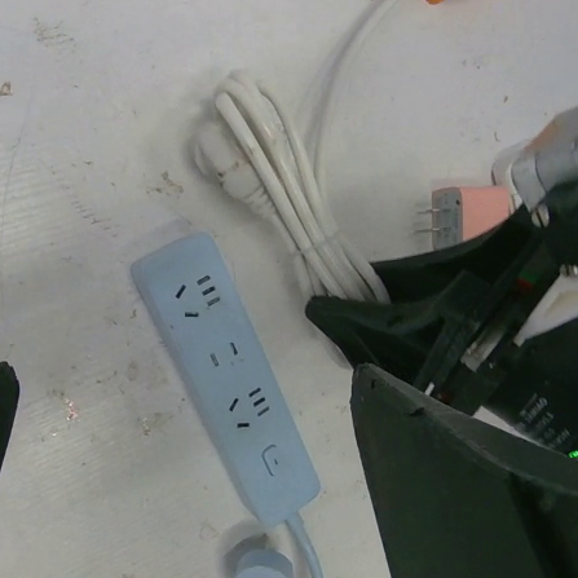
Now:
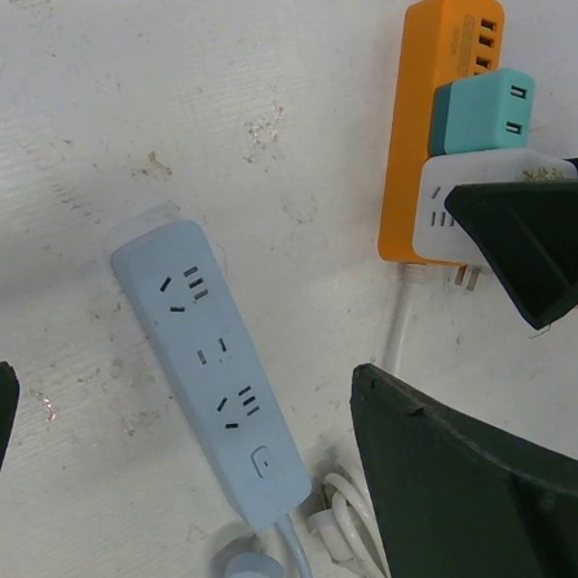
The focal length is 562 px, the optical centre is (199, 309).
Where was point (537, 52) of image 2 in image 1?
[531, 74]
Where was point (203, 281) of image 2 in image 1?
[215, 289]
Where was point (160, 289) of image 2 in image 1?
[176, 295]
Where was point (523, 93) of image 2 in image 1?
moved
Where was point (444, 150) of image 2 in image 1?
moved
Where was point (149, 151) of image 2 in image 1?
[162, 171]
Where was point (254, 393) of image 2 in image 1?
[264, 395]
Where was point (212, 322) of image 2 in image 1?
[224, 327]
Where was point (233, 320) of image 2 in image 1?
[241, 325]
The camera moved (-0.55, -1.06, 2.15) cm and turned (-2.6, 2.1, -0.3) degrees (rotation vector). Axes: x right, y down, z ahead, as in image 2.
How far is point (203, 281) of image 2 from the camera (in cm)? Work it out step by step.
Same point in image 1: (215, 289)
Lens distortion: small
With the camera's turn undone = (215, 289) rotated by (2.6, -2.1, 0.3) degrees = (195, 263)
Disparity in y = 263 - 281 = -18 px
Pixels from centre = 263 - 309 = -46 px
Depth = (focal length * move down - pixels from centre * move ahead) / disparity = (562 * (-1.06) - (-46) * 2.15) / (-18) = (-595.72 - (-98.9)) / (-18) = -496.82 / (-18) = 27.6 cm
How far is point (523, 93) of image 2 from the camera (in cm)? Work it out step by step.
Same point in image 1: it moved, so can't triangulate
Estimated depth ≈ 28.6 cm
